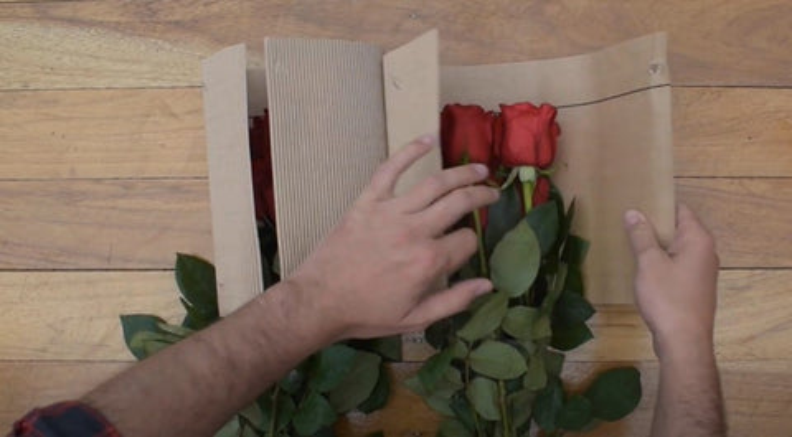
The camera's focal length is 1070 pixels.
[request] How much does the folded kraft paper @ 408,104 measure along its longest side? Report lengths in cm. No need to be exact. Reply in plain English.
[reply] The longest measurement of the folded kraft paper @ 408,104 is around 42 cm.
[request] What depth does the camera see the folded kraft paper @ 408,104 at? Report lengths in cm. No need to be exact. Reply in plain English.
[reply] The estimated depth of the folded kraft paper @ 408,104 from the camera is 96 cm.
